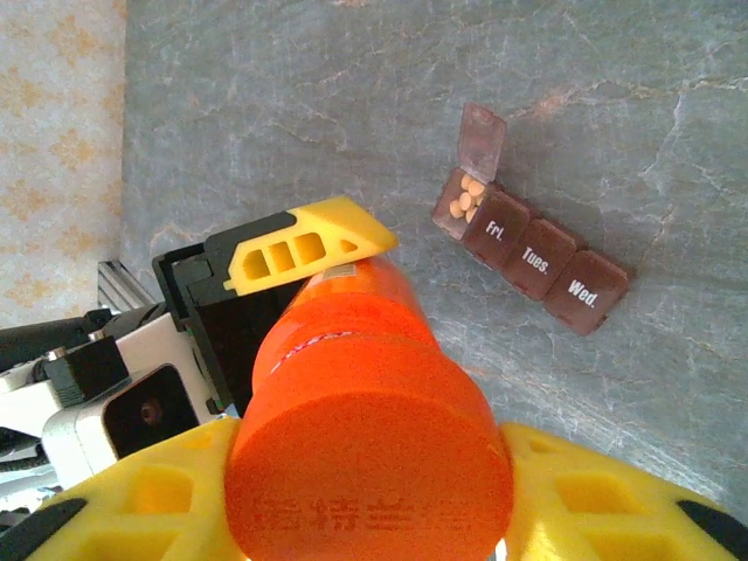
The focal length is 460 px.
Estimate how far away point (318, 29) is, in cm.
34.7
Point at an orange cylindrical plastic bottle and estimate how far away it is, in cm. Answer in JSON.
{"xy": [369, 455], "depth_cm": 7.0}
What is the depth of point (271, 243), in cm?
17.0
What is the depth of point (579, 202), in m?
0.245
